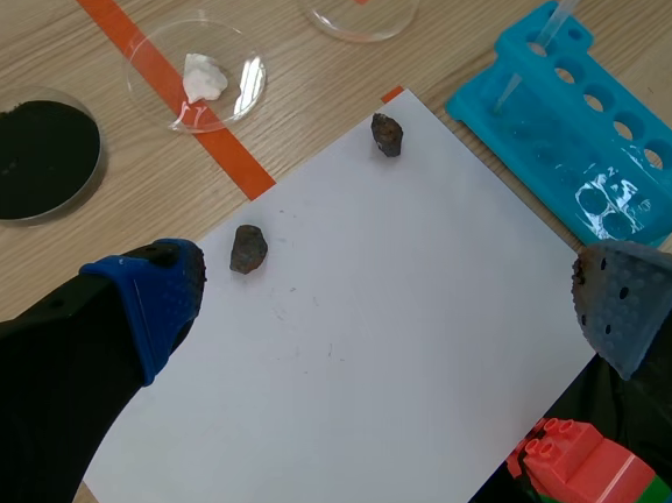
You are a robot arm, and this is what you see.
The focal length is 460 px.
[request] Guess how far the white sheet seen at (356, 413) is from the lens. Answer in a sentence.
[reply] From the viewpoint of this photo, the white sheet seen at (356, 413) is 251 millimetres away.
[request] Tell me if the table seen at (42, 19) is beyond 200 millimetres from the camera.
[reply] Yes
[request] How far back from the lens is pixel (310, 385)? Answer in a sentence.
[reply] The camera is separated from pixel (310, 385) by 254 millimetres.
[request] Given the blue tube rack seen at (589, 134) and pixel (651, 391), return the one farther from the camera. Answer in a sentence.
[reply] Between the blue tube rack seen at (589, 134) and pixel (651, 391), the one lying at greater depth is the blue tube rack seen at (589, 134).
[request] Answer this for the image: pixel (169, 321) closer to the camera than pixel (233, 149)?
[reply] Yes
[request] Need depth of pixel (347, 323) from the camera. Answer in a sentence.
[reply] The distance between the lens and pixel (347, 323) is 266 millimetres.
